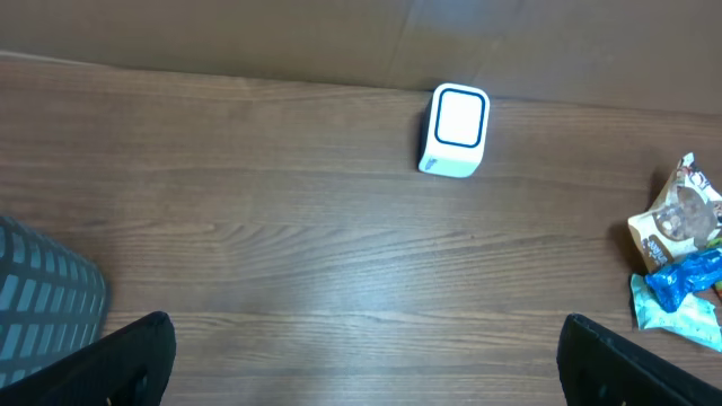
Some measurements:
In the photo, the grey basket located at (53,292) is found to the left of the gripper.
The grey basket located at (53,292) has a depth from the camera of 33.3 cm.
